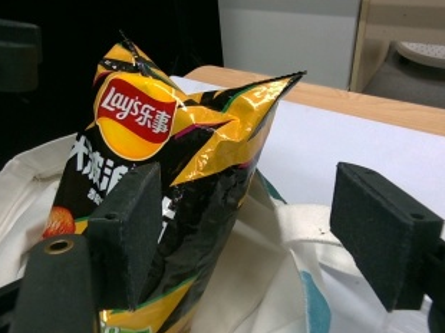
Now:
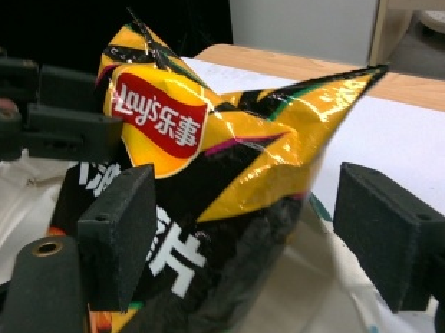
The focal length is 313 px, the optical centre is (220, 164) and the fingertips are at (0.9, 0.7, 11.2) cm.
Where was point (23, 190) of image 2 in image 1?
[29, 184]
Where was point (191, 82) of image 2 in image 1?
[166, 85]
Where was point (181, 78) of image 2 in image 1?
[159, 82]
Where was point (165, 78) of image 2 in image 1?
[147, 82]
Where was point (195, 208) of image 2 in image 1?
[168, 178]
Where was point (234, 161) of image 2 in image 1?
[195, 141]
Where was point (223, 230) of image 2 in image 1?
[187, 190]
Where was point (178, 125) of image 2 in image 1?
[155, 117]
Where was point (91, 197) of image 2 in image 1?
[86, 179]
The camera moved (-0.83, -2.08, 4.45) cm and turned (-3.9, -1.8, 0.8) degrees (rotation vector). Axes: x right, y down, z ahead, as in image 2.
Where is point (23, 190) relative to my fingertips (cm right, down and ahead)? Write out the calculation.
Match in image 1: (29, 184)
Lens distortion: small
With the camera's turn undone = (29, 184) rotated by (3.9, 1.8, -0.8) degrees = (43, 165)
Shift in y = 165 - 190 = -25 px
Pixels from centre = 165 - 164 = 1 px
Depth = (focal length * move down - pixels from centre * move ahead) / shift = (313 * (-2.08) - 1 * 4.45) / (-25) = (-651.04 - 4.45) / (-25) = -655.49 / (-25) = 26.2 cm
Right of the camera = (x - centre x) * depth / focal length = (23 - 220) * 26.2 / 313 = -16.5 cm
Down from the camera = (y - centre y) * depth / focal length = (190 - 164) * 26.2 / 313 = 2.2 cm
Offset = (right, down, depth) - fingertips = (-16.5, 2.2, 26.2) - (0.9, 0.7, 11.2) = (-17.4, 1.5, 15.0) cm
Would the fingertips close on that exact spot? no
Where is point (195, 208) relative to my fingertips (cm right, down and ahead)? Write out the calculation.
Match in image 1: (168, 178)
Lens distortion: small
With the camera's turn undone = (168, 178) rotated by (3.9, 1.8, -0.8) degrees = (178, 157)
Shift in y = 157 - 208 = -51 px
Pixels from centre = 157 - 164 = -7 px
Depth = (focal length * move down - pixels from centre * move ahead) / shift = (313 * (-2.08) - (-7) * 4.45) / (-51) = (-651.04 - (-31.15)) / (-51) = -619.89 / (-51) = 12.2 cm
Right of the camera = (x - centre x) * depth / focal length = (195 - 220) * 12.2 / 313 = -1.0 cm
Down from the camera = (y - centre y) * depth / focal length = (208 - 164) * 12.2 / 313 = 1.7 cm
Offset = (right, down, depth) - fingertips = (-1.0, 1.7, 12.2) - (0.9, 0.7, 11.2) = (-1.9, 1.0, 1.0) cm
Would the fingertips close on that exact spot? maybe
